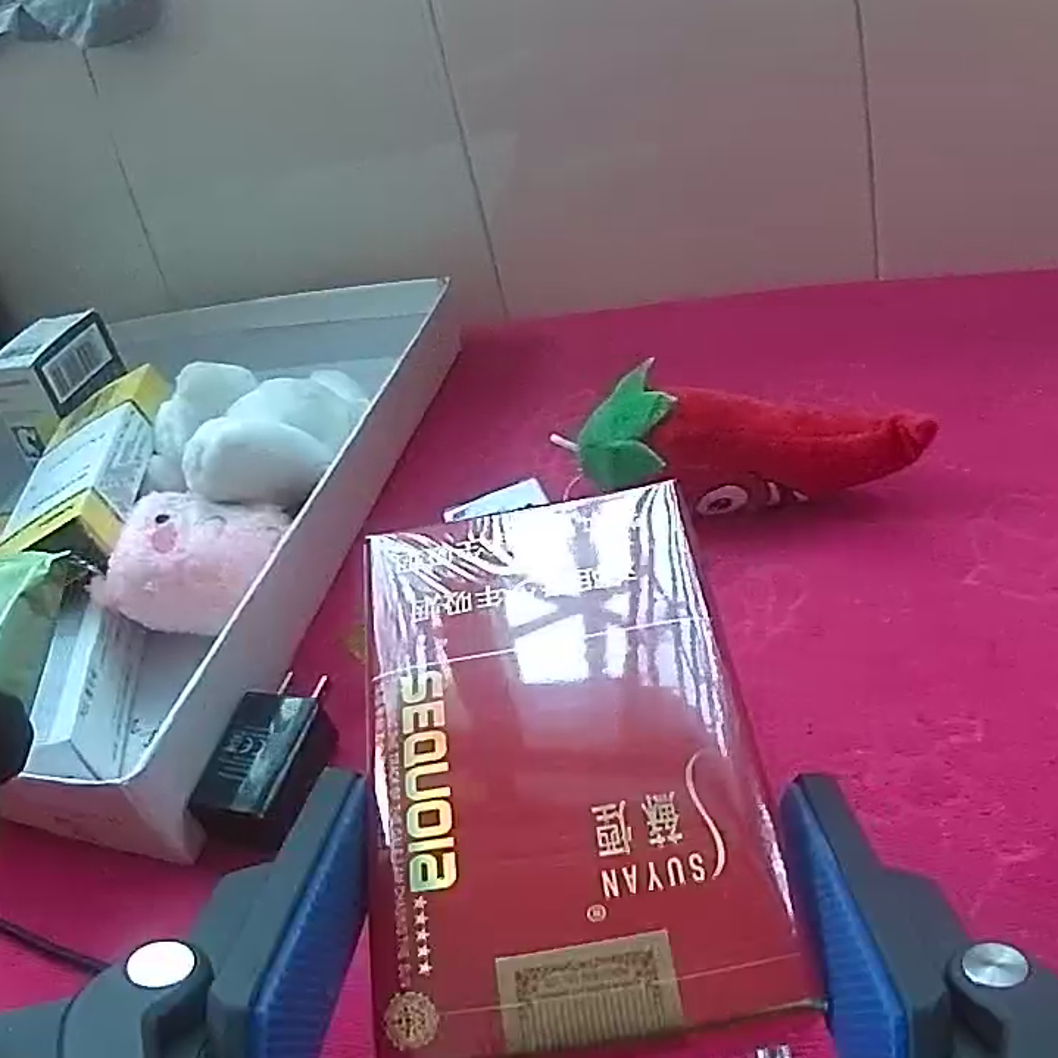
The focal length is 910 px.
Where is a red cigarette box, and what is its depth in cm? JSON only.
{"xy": [576, 867], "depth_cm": 10.1}
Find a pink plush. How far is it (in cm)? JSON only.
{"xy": [184, 561], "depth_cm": 27.9}
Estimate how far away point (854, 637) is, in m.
0.262
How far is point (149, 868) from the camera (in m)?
0.240
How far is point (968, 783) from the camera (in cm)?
21.4
